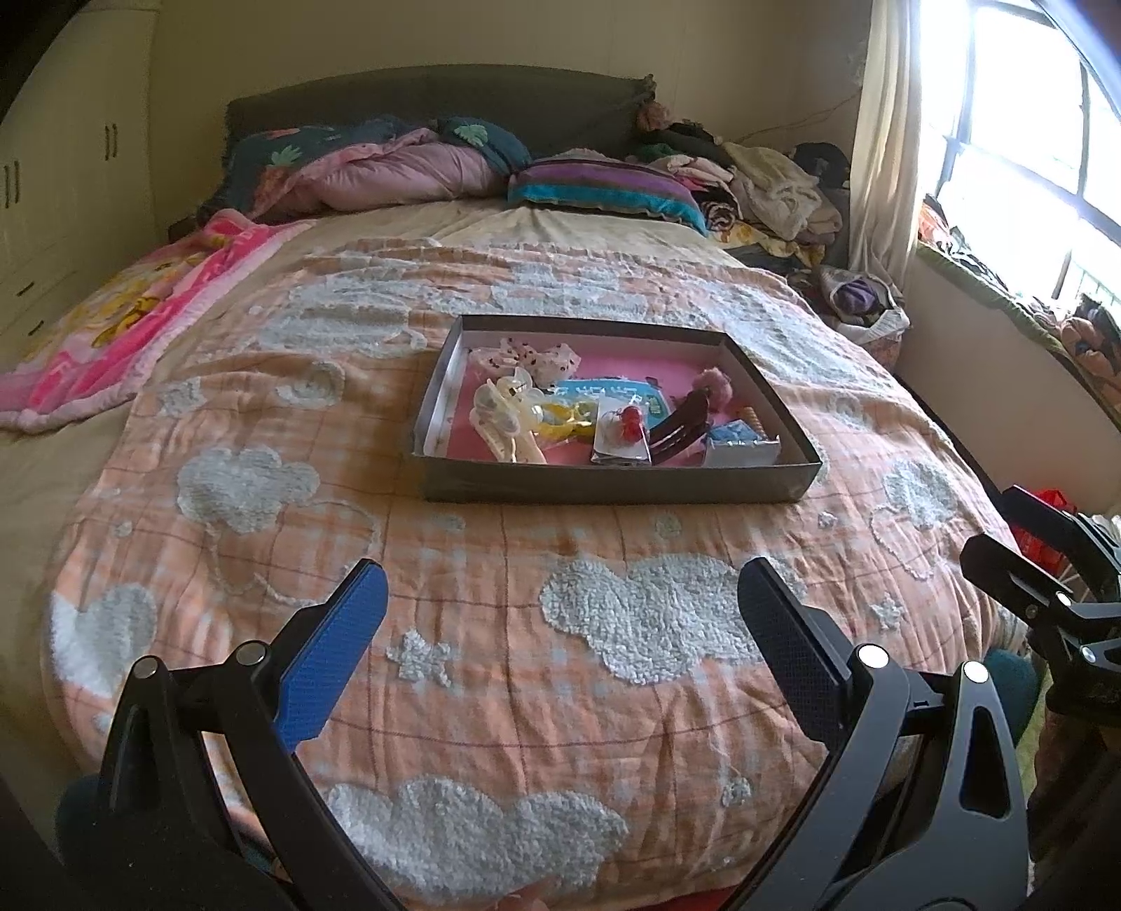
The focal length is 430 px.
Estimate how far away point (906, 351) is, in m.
1.387
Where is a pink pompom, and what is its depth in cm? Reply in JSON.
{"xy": [714, 380], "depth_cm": 37.9}
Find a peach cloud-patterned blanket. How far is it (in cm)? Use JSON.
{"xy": [562, 703], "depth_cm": 19.5}
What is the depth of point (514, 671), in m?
0.205
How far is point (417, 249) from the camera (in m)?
0.668
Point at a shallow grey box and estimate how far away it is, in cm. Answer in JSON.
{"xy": [449, 478], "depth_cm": 27.2}
